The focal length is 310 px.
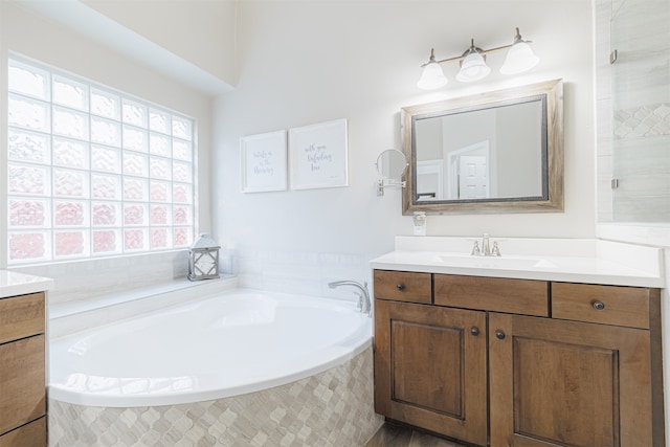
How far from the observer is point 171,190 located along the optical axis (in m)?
2.60

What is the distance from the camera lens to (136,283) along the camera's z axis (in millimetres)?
2273

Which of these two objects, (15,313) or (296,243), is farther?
(296,243)

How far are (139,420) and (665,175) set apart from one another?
2264mm

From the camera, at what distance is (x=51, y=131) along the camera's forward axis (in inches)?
74.2

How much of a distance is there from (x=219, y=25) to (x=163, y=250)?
1.89 metres

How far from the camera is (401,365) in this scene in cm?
155

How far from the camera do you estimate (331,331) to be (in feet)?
6.60

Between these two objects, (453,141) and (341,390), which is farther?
(453,141)

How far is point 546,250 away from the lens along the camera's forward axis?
1.68 metres

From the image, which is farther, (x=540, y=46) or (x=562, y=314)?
(x=540, y=46)

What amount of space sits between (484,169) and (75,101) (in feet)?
8.53

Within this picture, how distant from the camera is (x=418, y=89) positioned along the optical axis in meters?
1.99

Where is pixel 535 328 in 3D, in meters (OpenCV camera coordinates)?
(0.83, 0.44, 1.29)

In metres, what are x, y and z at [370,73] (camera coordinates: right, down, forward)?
(0.24, -1.03, 2.14)

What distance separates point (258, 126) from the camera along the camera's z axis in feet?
8.54

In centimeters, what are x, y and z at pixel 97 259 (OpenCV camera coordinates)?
(-157, 24, 206)

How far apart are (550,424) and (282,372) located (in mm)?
1101

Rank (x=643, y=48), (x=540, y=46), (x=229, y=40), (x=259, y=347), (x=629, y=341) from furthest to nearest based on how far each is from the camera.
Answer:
(x=229, y=40)
(x=259, y=347)
(x=540, y=46)
(x=643, y=48)
(x=629, y=341)

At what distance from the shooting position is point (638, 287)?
1127 millimetres

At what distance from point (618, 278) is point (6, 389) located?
2.26 m

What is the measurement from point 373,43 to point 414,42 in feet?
0.94

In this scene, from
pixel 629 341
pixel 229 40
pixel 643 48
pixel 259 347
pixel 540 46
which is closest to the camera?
pixel 629 341
